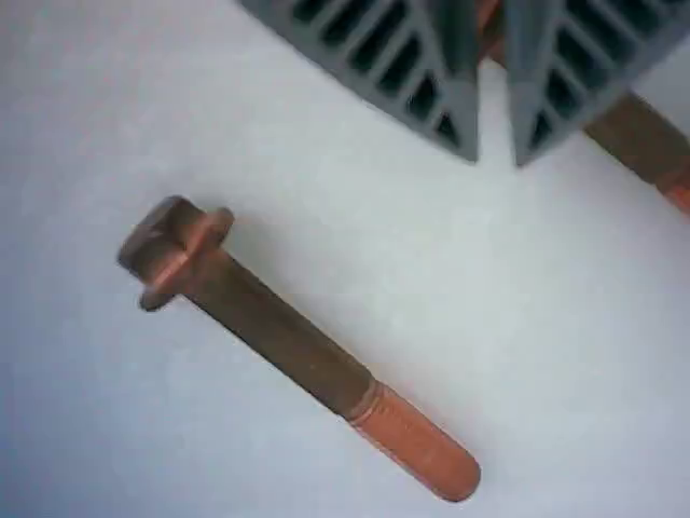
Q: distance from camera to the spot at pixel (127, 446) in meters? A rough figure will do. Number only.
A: 0.16
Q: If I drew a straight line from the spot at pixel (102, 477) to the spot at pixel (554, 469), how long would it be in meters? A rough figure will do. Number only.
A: 0.14
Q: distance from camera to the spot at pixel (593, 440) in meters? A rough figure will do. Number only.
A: 0.16
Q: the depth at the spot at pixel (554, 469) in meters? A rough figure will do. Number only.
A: 0.16
